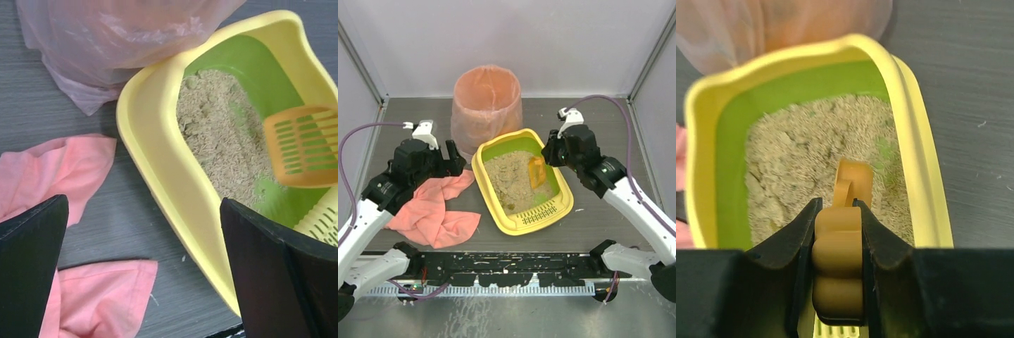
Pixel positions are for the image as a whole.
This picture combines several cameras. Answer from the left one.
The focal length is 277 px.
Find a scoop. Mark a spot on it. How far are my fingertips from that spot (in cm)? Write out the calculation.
Where the fingertips would meet: pixel (143, 202), depth ≈ 14.9 cm
Scoop: pixel (312, 144), depth ≈ 33.5 cm
Forward = object depth - fingertip depth = 33.5 - 14.9 = 18.6 cm
Right of the fingertips ≈ 20.4 cm
Down from the fingertips ≈ -4.8 cm
Total distance = √(forward² + right² + down²) = √(18.6² + 20.4² + (-4.8)²) = 28.0 cm
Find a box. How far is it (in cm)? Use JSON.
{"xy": [154, 162], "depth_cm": 31.2}
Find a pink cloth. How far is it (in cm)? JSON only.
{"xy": [13, 183], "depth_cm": 30.9}
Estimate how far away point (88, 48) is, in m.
0.28
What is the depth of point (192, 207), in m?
0.30
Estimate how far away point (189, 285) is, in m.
0.40
